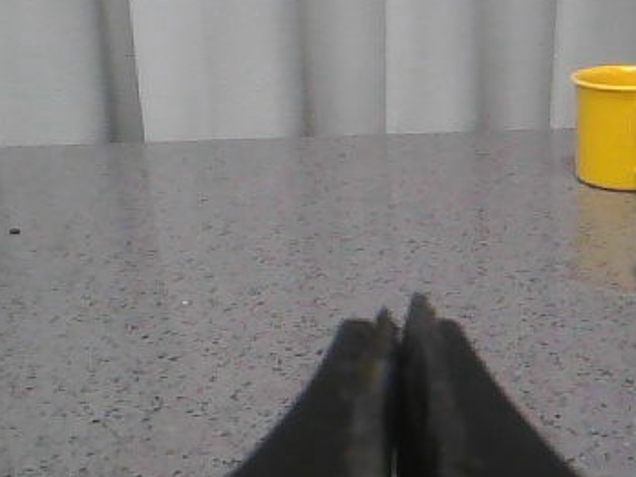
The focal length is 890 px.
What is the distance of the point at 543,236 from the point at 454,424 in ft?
1.329

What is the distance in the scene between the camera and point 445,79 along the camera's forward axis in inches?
27.83

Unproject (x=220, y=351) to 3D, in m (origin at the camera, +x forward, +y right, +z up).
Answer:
(0.379, -0.040, -0.046)

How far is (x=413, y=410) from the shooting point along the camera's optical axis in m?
0.103

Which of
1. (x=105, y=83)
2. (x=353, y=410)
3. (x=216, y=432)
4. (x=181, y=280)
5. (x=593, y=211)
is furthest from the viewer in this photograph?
(x=105, y=83)

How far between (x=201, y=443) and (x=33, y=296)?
0.173 meters

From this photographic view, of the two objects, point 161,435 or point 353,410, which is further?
point 161,435

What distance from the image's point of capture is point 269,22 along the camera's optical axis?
701 mm

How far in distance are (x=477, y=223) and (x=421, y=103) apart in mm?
230

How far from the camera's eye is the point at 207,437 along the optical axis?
1.049ft

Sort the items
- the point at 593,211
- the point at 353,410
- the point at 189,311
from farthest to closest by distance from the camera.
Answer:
the point at 593,211 > the point at 189,311 > the point at 353,410

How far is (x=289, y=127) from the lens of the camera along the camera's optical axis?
28.78 inches

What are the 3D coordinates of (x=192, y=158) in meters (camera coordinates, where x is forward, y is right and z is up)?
(0.688, -0.094, 0.061)

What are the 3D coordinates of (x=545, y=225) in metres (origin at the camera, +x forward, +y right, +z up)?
(0.497, 0.128, 0.007)

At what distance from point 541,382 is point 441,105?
16.27 inches

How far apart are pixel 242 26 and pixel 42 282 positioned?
30.9 centimetres

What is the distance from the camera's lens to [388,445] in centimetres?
9.3

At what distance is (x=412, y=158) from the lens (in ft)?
2.138

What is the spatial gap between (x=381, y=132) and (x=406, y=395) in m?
0.638

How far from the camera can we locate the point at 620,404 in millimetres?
317

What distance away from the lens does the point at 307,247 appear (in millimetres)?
489

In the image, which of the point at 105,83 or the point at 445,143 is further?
the point at 105,83
